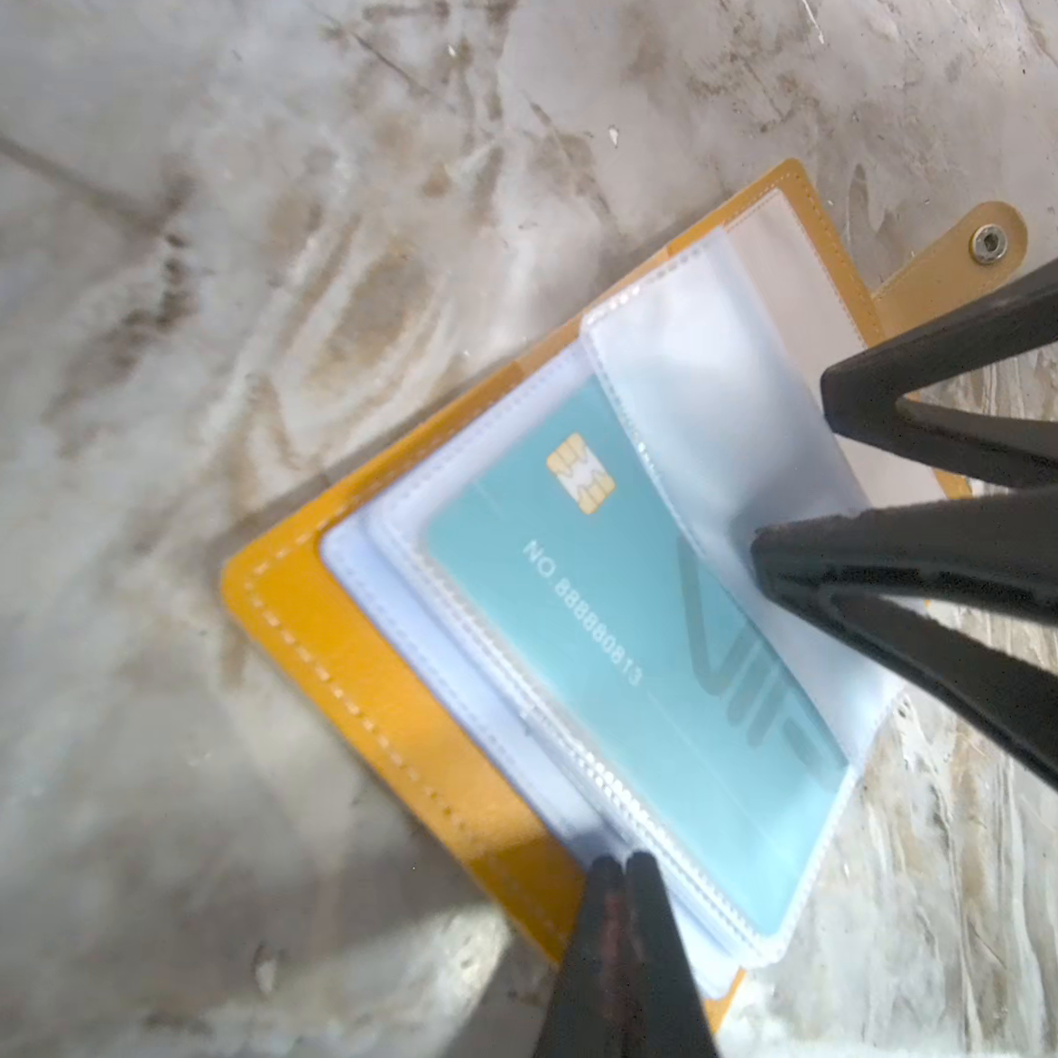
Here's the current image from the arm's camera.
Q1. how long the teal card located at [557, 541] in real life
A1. 8.8 cm

